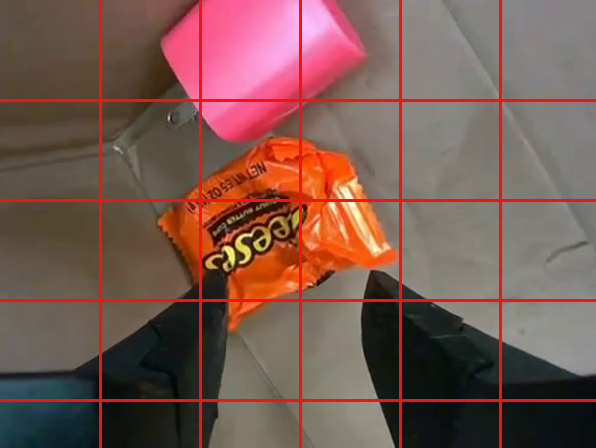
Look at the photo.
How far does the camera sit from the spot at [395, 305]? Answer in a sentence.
The spot at [395, 305] sits about 8.4 cm away.
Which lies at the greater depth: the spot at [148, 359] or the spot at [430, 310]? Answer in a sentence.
The spot at [430, 310] is further away.
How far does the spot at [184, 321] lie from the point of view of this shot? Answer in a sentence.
That's 7.2 cm.
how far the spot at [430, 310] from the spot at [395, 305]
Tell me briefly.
Around 0.7 cm, point to point.
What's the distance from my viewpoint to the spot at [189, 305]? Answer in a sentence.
It's 7.9 cm away.
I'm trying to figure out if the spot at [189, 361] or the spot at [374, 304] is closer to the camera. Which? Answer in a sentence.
The spot at [189, 361] is closer to the camera.
